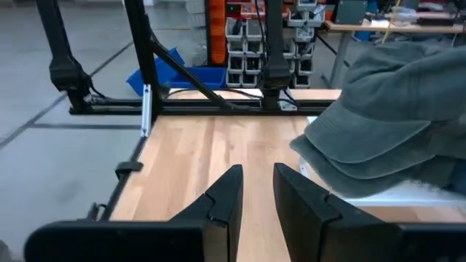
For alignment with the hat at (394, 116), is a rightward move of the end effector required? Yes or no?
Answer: yes
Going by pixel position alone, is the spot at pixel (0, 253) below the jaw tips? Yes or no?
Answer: Yes.
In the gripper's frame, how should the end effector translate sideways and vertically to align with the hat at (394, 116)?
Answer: The gripper should go 19.8 centimetres right and 3.1 centimetres down.
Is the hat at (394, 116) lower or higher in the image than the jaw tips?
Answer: In the image, the hat at (394, 116) appears higher than the jaw tips.
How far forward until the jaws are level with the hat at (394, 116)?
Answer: 19.7 centimetres more.
